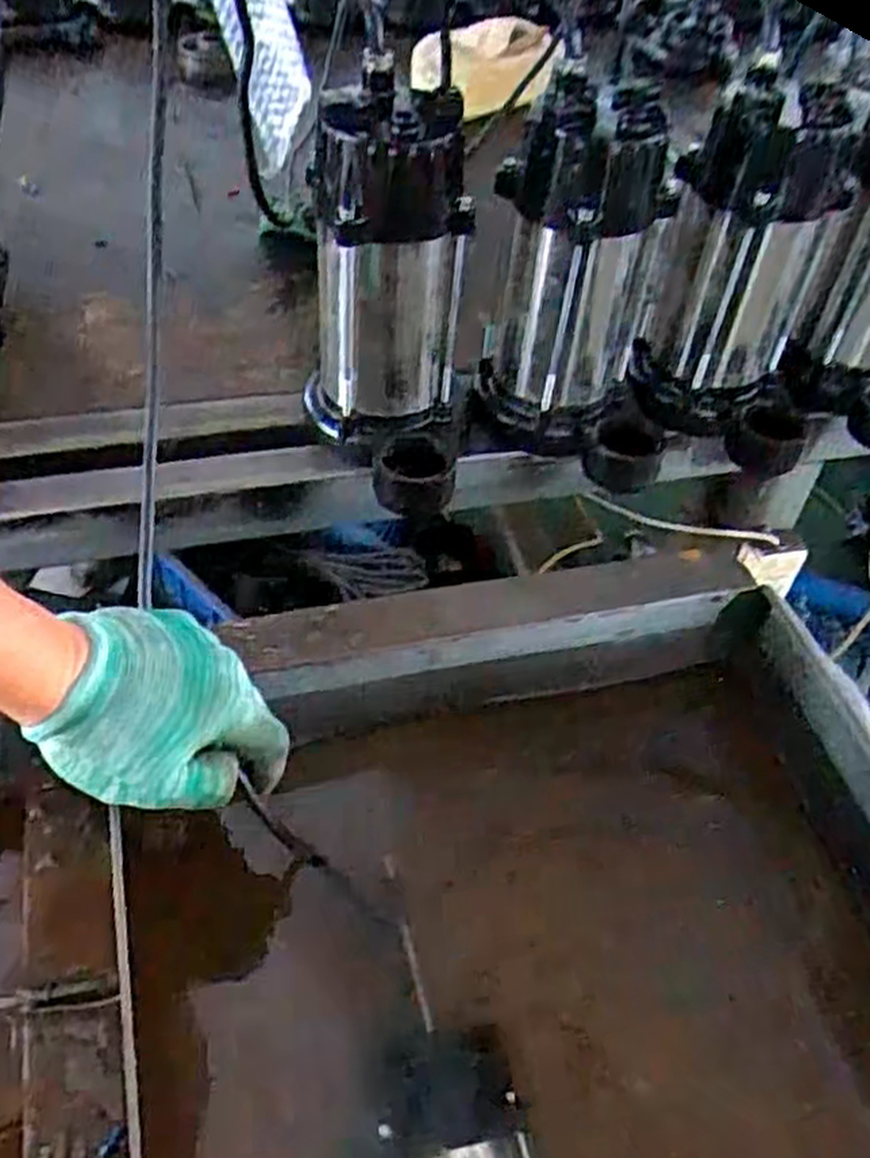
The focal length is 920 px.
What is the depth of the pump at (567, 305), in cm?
64.3
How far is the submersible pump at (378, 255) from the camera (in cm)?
61.7
